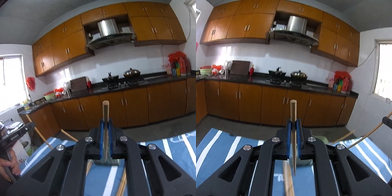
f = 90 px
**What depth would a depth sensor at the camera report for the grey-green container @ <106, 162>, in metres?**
0.34 metres

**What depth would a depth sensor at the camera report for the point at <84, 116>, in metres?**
1.66 metres

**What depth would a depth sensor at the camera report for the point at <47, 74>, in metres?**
2.32 metres

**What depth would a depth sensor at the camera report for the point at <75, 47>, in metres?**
1.53 metres

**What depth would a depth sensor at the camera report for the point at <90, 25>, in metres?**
1.43 metres

